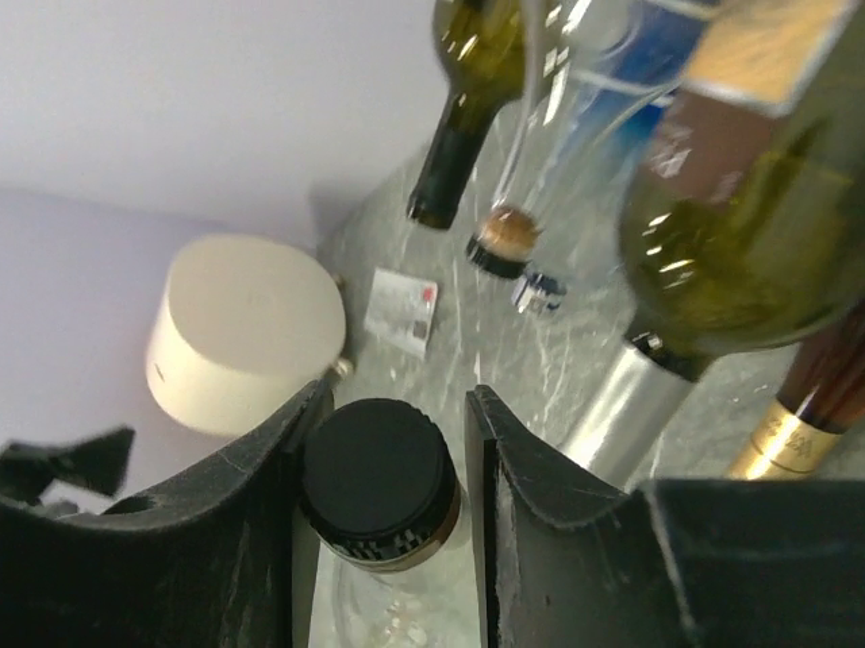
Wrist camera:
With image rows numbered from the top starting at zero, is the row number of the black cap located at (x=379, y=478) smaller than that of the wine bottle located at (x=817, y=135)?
No

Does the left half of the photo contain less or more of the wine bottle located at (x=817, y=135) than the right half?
Less

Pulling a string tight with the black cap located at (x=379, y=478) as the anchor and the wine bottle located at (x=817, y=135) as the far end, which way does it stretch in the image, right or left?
Right

